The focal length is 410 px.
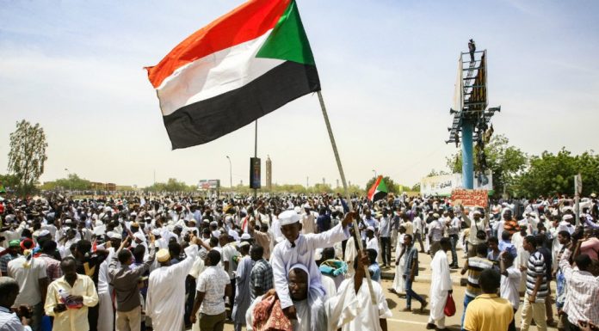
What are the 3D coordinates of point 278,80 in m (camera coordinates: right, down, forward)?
(-0.22, -0.90, 4.31)

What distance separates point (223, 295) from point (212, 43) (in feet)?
11.0

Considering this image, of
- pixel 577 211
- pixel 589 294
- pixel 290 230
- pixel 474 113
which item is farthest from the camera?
pixel 474 113

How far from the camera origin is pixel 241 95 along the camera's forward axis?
4.35m

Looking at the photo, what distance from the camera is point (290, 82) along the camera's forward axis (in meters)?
4.29

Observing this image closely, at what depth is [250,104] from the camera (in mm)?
4371

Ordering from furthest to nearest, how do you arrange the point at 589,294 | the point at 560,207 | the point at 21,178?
the point at 21,178 → the point at 560,207 → the point at 589,294

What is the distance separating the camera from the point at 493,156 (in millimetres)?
50938

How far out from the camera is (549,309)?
702 cm

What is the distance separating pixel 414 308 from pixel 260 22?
6.91m

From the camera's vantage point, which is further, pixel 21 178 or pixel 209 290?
pixel 21 178

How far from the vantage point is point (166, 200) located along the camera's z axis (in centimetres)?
3353

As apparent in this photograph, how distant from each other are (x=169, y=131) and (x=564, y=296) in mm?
6274

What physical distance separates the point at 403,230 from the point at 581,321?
541cm

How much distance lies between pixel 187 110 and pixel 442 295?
5.29 meters

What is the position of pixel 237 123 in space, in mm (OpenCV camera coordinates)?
(-664, -455, 4414)

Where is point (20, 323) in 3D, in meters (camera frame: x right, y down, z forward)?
(-2.14, 1.21, 3.13)

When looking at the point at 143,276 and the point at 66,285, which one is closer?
the point at 66,285

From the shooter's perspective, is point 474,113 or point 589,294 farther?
point 474,113

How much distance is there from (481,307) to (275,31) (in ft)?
11.3

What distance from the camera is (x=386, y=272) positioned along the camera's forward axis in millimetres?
12078

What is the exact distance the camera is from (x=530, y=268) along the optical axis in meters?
6.27

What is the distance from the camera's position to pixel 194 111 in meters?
4.36
